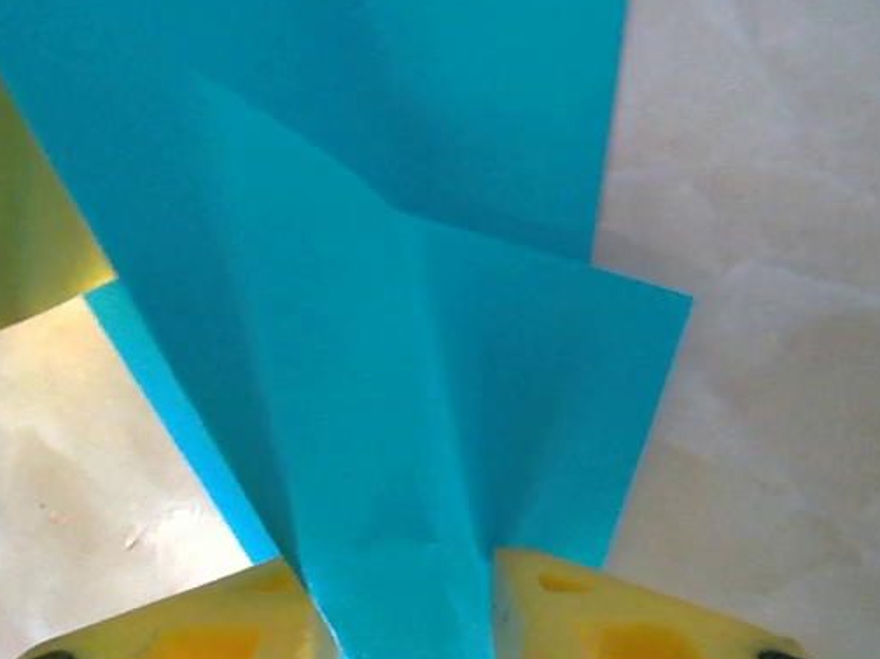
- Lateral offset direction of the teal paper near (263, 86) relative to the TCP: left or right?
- left
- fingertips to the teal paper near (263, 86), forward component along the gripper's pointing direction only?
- 0.039 m
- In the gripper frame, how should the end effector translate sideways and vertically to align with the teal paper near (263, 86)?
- 0.023 m left and 0.060 m up
